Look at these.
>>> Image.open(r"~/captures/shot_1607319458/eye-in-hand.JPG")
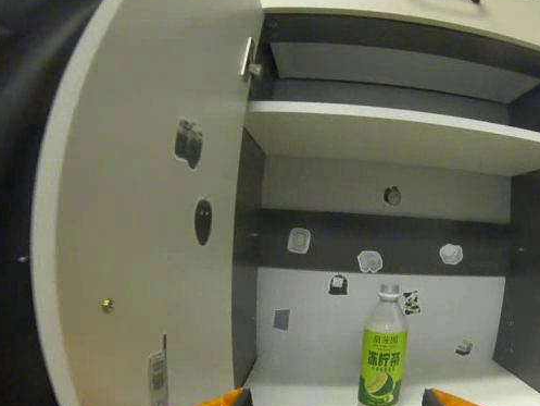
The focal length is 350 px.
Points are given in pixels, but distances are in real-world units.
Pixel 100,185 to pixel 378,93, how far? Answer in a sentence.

My estimate is 0.618 m.

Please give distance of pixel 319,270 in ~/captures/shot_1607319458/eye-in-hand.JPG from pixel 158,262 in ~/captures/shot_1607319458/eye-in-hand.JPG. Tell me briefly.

~0.445 m

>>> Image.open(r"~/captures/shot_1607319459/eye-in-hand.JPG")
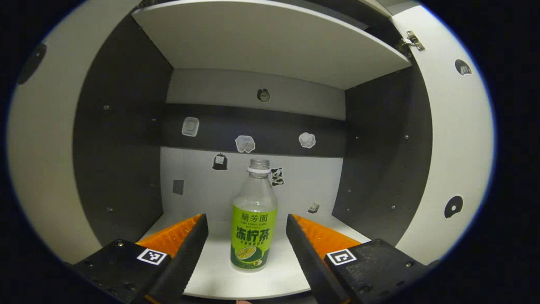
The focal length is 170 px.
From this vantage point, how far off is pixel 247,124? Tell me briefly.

Approximately 0.372 m.

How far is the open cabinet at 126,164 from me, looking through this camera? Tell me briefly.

Approximately 0.183 m.

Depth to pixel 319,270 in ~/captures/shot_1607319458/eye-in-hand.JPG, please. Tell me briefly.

Maybe 0.605 m.

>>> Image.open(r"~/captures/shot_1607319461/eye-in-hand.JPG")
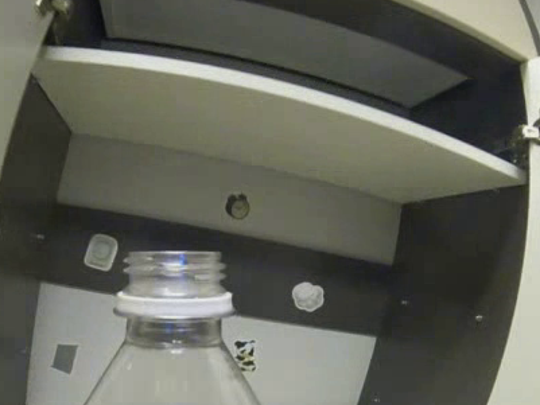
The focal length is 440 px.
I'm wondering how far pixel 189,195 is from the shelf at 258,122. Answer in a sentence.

That's roughly 0.176 m.

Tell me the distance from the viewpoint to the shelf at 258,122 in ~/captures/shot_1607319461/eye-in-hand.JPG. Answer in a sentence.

The depth is 0.436 m.

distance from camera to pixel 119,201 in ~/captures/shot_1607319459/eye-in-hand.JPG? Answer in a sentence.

It's 0.156 m away.

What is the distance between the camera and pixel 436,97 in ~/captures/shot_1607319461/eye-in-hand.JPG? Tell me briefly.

Roughly 0.609 m.

